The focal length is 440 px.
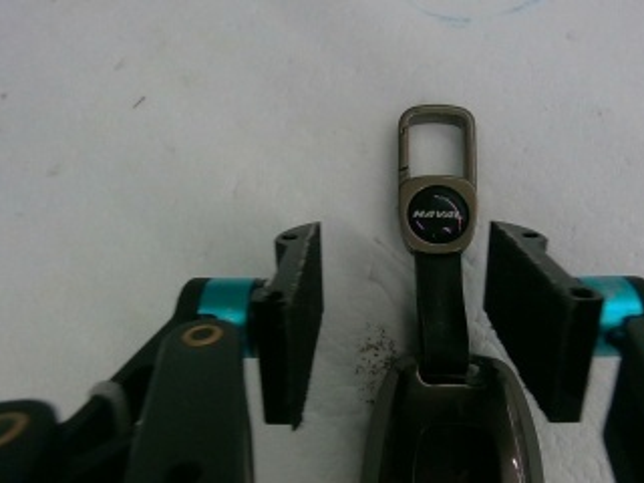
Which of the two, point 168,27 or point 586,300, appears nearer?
point 586,300

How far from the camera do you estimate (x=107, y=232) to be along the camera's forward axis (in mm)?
131

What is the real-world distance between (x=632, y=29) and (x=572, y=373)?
111mm

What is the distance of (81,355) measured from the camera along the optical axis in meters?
0.125

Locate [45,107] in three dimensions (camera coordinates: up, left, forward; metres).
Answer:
(0.041, 0.085, 0.141)

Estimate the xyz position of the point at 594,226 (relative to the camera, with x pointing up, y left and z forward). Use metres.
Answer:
(0.004, -0.074, 0.112)

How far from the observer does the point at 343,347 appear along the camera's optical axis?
115 millimetres

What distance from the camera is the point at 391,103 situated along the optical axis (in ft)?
0.413

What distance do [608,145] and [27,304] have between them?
0.170 meters

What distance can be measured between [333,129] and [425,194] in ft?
0.113

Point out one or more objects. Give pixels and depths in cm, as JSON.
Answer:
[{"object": "dark key fob", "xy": [447, 401], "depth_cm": 9.4}]

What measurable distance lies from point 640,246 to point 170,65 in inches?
5.73

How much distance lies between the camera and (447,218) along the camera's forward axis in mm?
109

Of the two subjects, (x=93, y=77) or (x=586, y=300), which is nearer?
(x=586, y=300)

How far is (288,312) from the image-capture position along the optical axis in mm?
70

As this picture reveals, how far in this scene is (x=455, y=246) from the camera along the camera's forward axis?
10.7cm

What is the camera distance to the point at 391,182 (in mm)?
122

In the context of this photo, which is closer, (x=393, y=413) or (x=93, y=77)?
(x=393, y=413)
